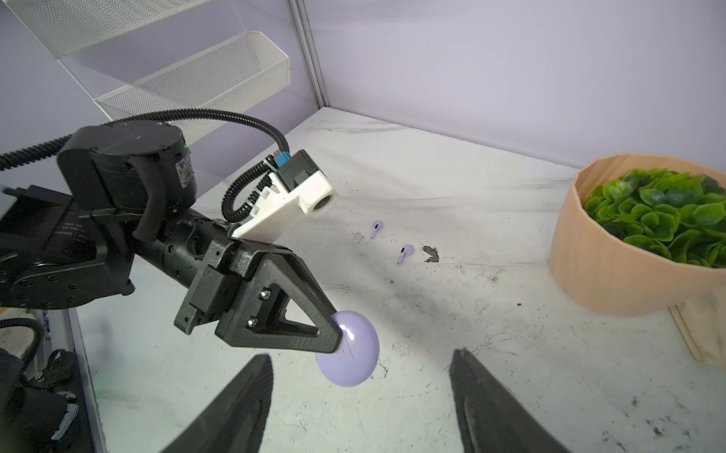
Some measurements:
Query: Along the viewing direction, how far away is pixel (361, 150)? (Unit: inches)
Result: ~24 inches.
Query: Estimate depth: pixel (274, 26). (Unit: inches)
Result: ~25 inches.
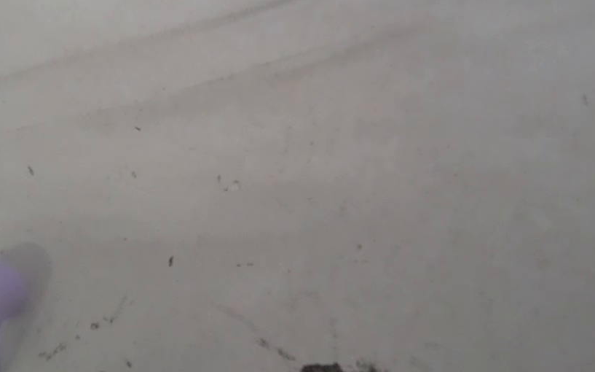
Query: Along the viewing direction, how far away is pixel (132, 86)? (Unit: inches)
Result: ~6 inches.
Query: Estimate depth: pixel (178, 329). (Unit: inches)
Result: ~5 inches.
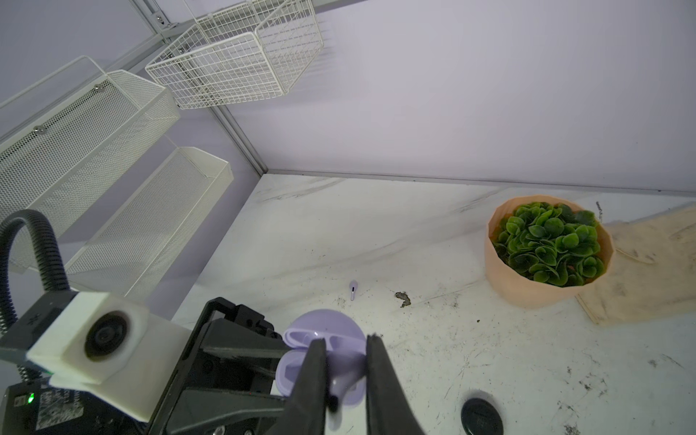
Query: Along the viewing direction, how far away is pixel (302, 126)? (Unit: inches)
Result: ~25 inches.
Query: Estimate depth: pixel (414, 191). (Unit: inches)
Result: ~23 inches.
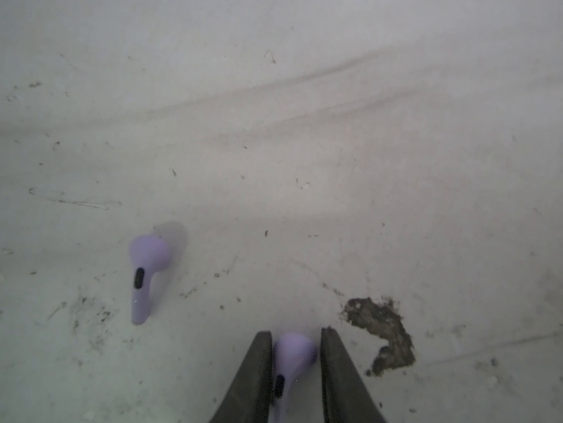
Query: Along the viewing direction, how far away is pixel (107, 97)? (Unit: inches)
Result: ~5 inches.
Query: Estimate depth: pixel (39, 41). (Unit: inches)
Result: ~5 inches.
